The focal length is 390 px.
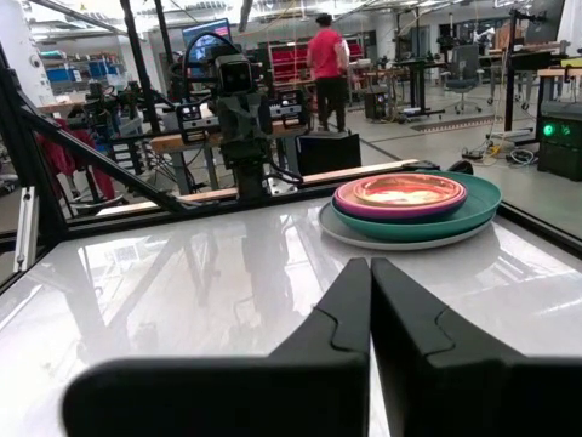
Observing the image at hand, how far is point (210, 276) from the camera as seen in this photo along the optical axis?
0.52 metres

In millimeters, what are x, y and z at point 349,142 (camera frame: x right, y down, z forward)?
(416, -529, 2726)

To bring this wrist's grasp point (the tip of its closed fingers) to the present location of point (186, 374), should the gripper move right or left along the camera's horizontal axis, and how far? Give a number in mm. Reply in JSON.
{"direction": "left", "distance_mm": 30}

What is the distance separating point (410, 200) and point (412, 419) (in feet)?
1.61

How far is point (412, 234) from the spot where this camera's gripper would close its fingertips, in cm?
40.0

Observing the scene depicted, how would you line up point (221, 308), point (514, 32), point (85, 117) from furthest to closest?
point (514, 32), point (85, 117), point (221, 308)

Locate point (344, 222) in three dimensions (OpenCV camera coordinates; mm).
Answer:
(76, 6, 544)

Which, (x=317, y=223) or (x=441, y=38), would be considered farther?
(x=441, y=38)

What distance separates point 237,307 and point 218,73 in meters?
0.34

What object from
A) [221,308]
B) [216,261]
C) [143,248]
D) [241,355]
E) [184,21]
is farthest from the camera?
[184,21]

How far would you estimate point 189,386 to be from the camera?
35 mm

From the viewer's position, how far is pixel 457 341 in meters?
0.06

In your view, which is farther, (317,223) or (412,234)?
(317,223)

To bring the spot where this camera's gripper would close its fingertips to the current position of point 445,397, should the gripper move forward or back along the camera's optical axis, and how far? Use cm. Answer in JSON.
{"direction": "back", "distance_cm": 5.6}

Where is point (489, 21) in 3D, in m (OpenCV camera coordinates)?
(2.319, -2.306, 4.387)

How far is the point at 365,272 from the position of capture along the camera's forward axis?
0.09 m

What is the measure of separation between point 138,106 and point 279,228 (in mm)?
1842

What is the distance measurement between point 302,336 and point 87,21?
4.71 meters

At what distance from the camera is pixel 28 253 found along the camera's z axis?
66.5 centimetres

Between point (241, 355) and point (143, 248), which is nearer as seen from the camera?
point (241, 355)

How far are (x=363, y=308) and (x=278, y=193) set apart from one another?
688 mm

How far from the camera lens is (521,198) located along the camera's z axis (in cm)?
275.3

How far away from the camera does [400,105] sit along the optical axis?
5.22 m

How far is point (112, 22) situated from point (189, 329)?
4.49 meters

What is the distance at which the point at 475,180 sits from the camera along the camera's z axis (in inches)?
23.35

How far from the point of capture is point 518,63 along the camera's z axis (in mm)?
3379

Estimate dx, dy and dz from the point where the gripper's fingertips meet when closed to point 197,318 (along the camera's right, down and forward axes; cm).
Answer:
(-12.1, 9.0, 33.0)
